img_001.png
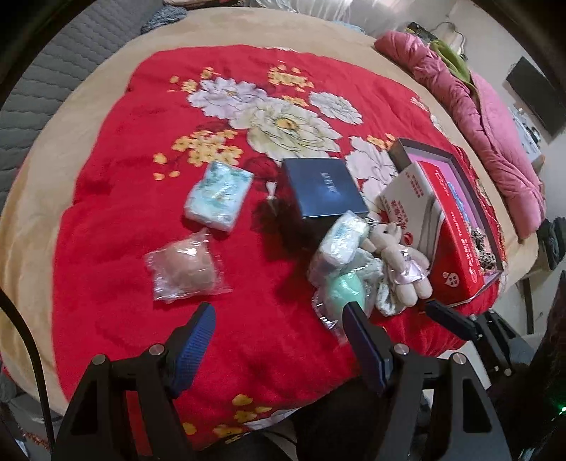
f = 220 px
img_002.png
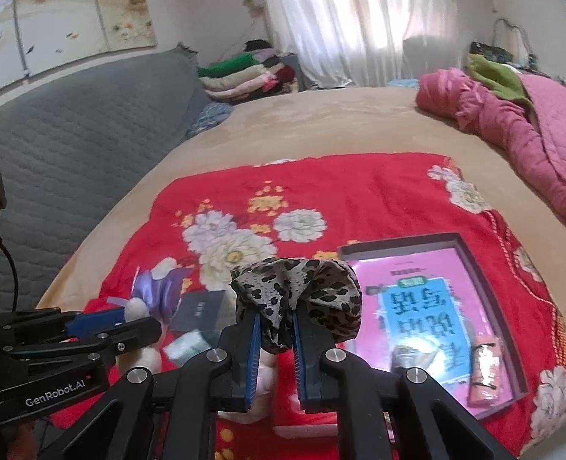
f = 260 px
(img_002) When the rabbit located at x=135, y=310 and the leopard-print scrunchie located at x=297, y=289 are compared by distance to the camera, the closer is the leopard-print scrunchie.
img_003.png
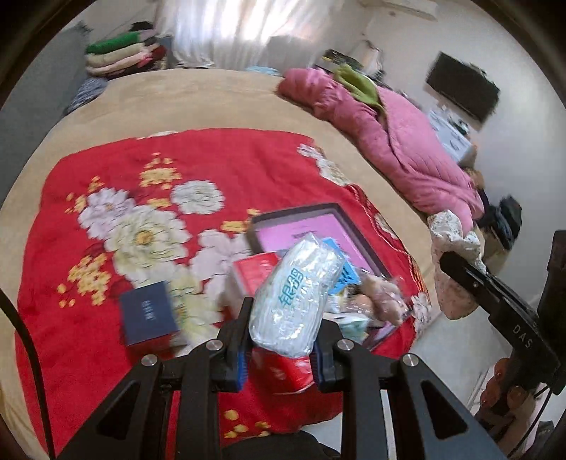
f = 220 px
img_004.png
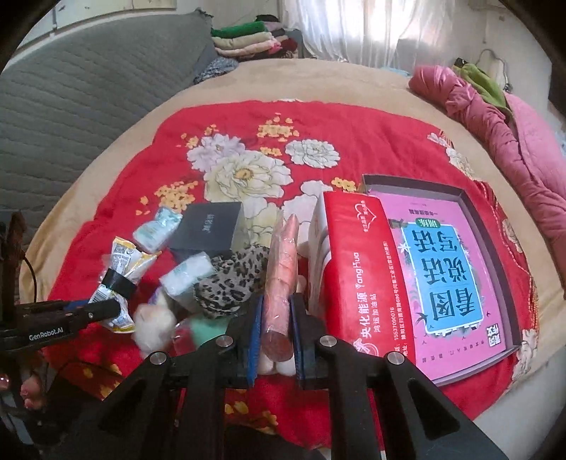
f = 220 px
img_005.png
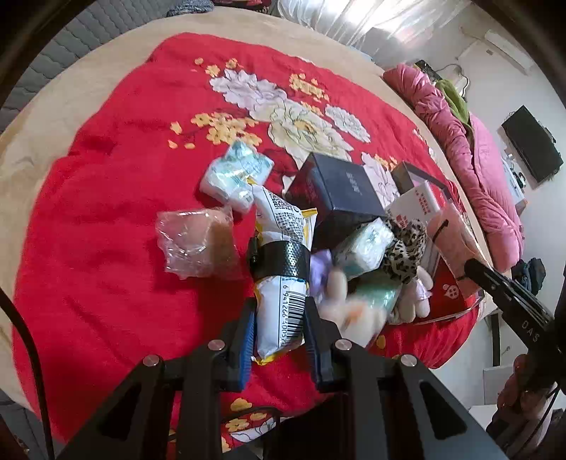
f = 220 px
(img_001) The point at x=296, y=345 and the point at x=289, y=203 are 0.139m apart.
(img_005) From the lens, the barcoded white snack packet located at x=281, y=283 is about 0.107m away.
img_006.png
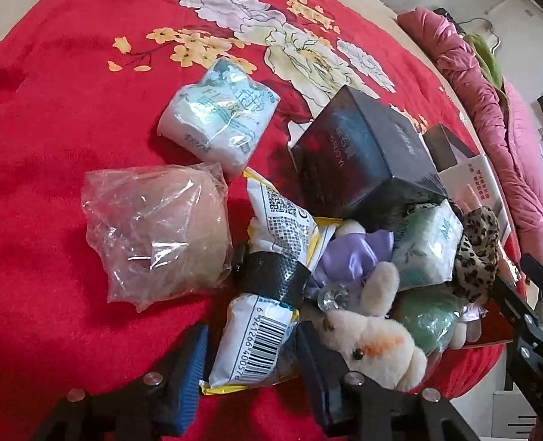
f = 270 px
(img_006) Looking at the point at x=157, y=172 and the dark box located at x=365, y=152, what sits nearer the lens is the point at x=157, y=172.
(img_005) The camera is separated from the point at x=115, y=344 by 0.117m.
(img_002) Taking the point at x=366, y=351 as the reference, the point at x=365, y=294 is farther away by 0.070m.
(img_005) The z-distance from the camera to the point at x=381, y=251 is 0.169m.
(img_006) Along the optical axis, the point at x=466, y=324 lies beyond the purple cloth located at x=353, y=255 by 0.038m.
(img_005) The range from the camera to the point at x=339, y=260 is 0.170m.
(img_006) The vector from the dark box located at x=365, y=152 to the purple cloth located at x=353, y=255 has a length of 0.057m.
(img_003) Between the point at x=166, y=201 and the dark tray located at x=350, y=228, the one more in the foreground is the point at x=166, y=201.
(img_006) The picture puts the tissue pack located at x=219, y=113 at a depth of 0.127m.
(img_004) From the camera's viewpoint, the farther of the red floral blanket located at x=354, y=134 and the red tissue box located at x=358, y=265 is the red floral blanket.
